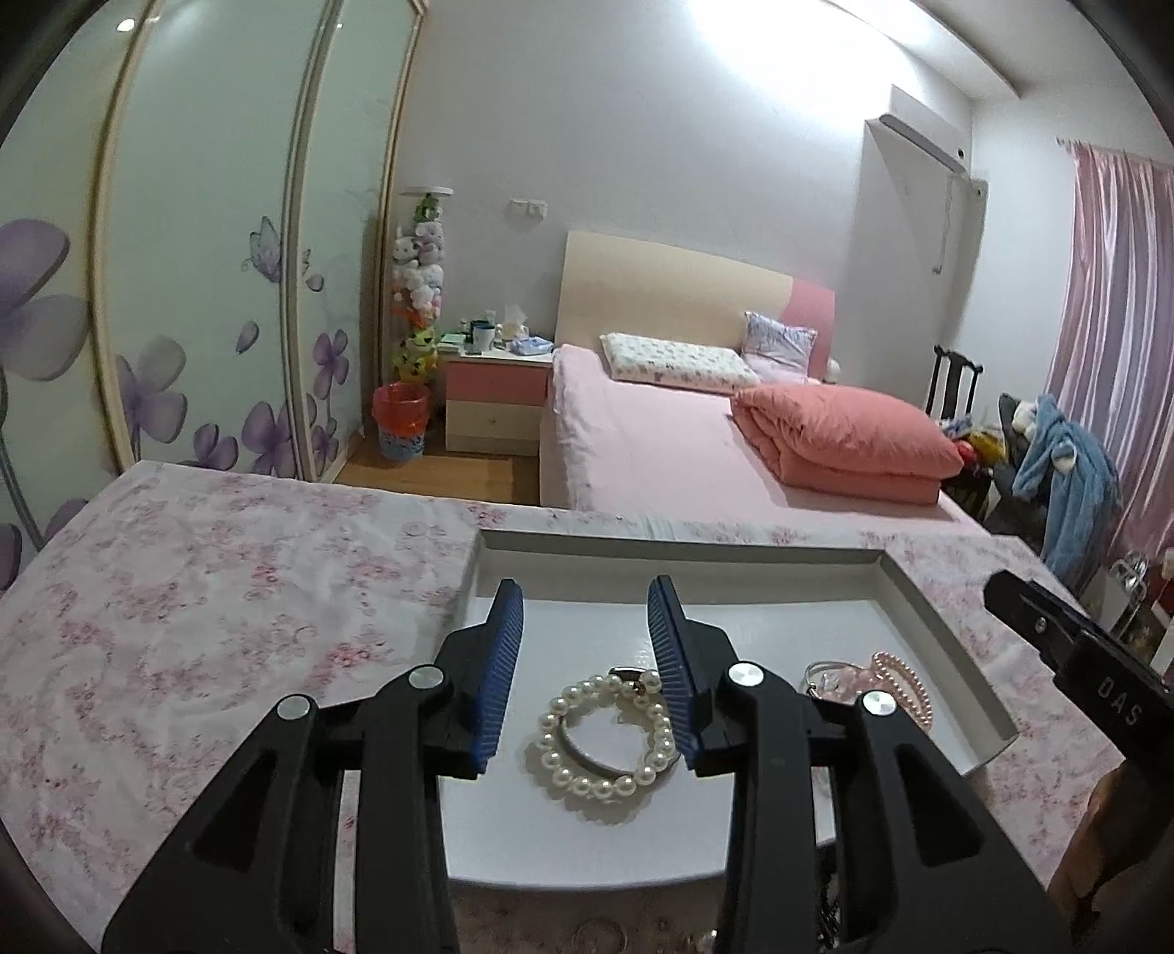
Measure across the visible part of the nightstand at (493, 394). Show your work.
Real size ≈ 45.9 cm
Opposite edges: (490, 453), (497, 349)
Size in the image = sqrt((497 - 490)^2 + (453 - 349)^2) = 104 px
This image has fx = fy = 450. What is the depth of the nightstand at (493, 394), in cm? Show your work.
Depth = focal length * real size / size in the image = 450 * 45.9 / 104 = 198.6 cm
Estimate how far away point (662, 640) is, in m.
0.101
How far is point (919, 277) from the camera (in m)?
2.067
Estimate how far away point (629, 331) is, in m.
2.058
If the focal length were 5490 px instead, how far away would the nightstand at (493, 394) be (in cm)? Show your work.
Depth = focal length * real size / size in the image = 5490 * 45.9 / 104 = 2423.0 cm
